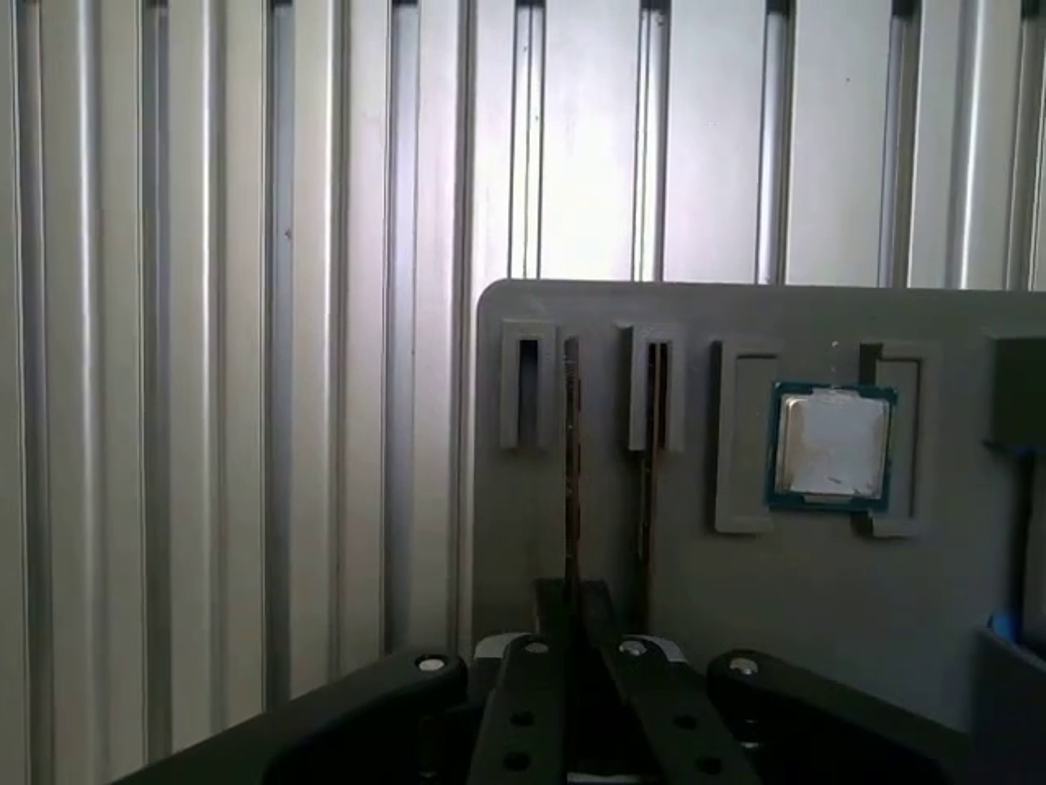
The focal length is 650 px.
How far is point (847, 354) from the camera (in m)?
0.197
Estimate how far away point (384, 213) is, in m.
0.205
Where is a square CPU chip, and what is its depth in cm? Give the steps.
Location: (829, 432)
Opposite edges: (828, 509), (834, 387)
Size in pixels = sqrt((834 - 828)**2 + (509 - 387)**2) = 122 px
True size ~ 3.7 cm
Depth = focal length * true size / size in pixels = 650 * 3.7 / 122 = 19.7 cm
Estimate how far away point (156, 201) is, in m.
0.206
